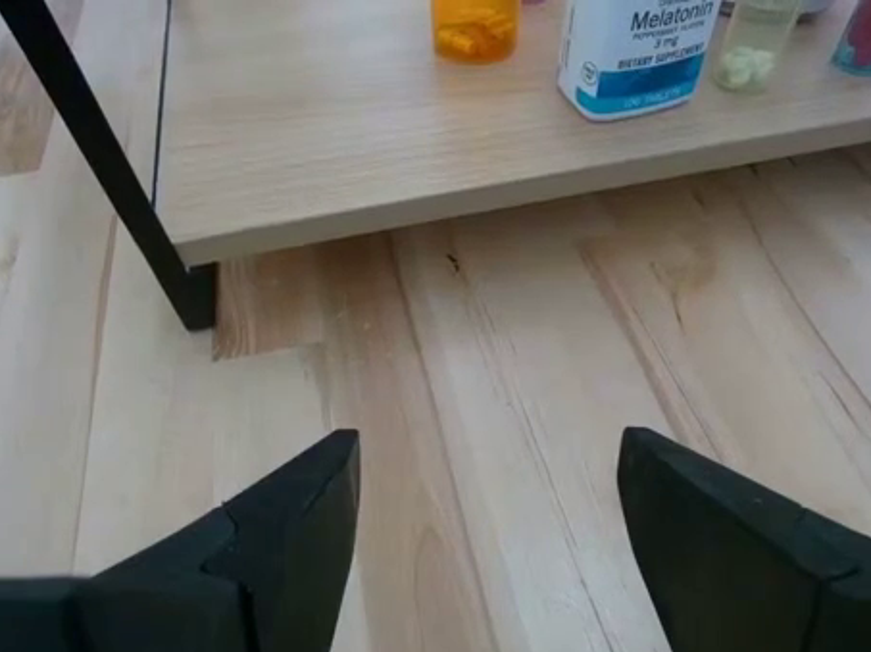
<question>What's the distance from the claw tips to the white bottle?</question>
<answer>0.174 m</answer>
